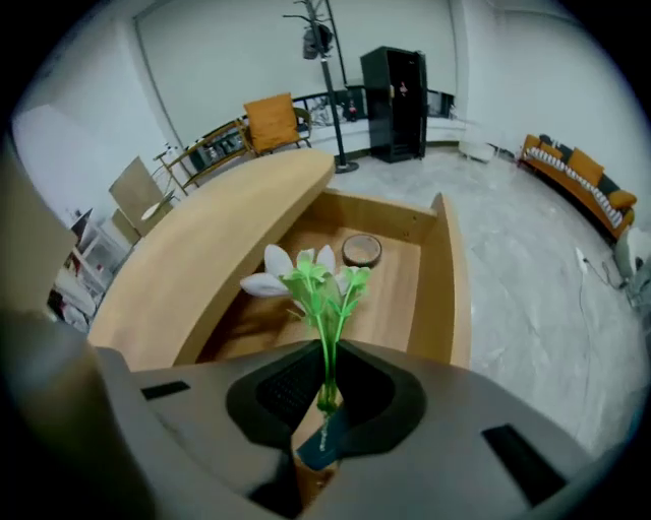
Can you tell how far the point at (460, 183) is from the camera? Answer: 90.1 cm
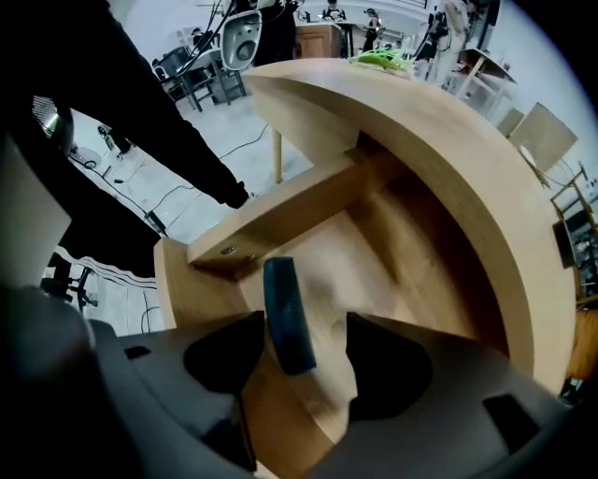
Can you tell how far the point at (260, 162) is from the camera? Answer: 65.1 cm
